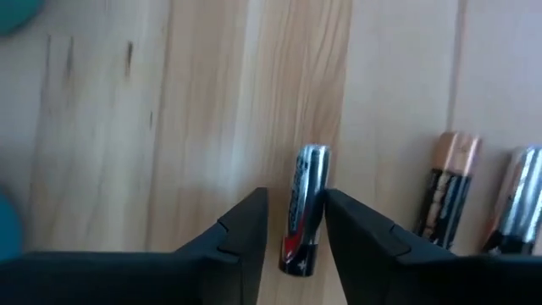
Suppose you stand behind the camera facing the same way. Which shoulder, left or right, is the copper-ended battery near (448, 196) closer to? right
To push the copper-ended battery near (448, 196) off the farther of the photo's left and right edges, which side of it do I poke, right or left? right
